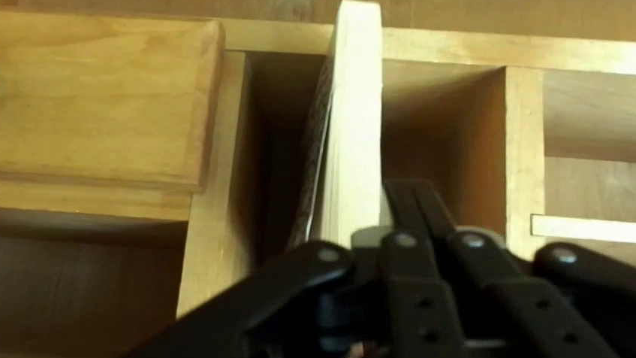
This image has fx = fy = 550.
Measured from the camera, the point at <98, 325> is 37.9 cm away.
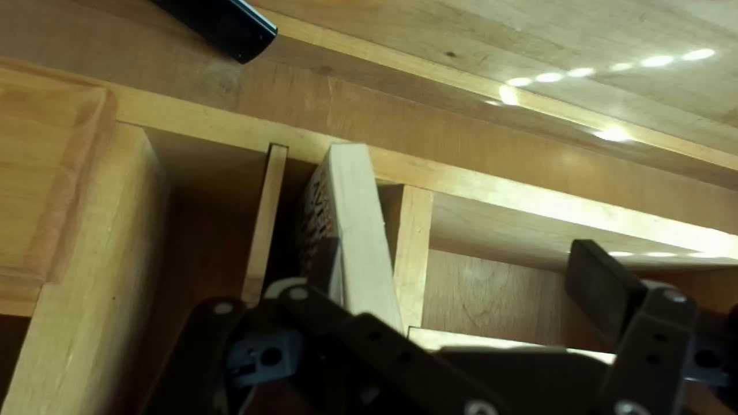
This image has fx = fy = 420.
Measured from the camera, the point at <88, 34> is 33.1 cm away.
